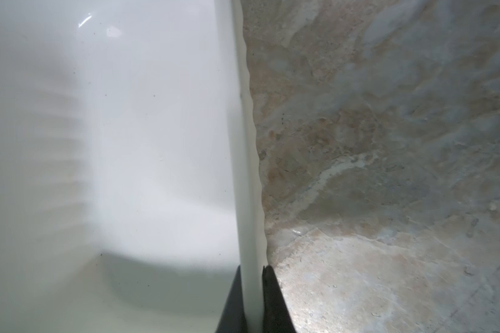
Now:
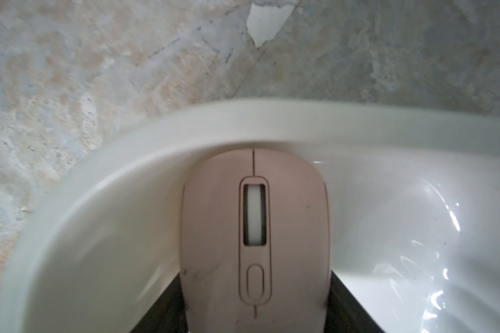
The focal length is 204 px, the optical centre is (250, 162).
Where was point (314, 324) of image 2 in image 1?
moved
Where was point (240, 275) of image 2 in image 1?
out of view
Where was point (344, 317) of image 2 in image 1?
on the gripper
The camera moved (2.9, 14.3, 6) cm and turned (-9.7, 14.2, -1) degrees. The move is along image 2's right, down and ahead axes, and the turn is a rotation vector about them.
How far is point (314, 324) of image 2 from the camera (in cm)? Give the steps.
Same point in image 1: it moved, so can't triangulate
Estimated depth ≈ 7.5 cm
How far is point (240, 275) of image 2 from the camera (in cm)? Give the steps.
Same point in image 1: out of view, so can't triangulate
Estimated depth ≈ 7.4 cm
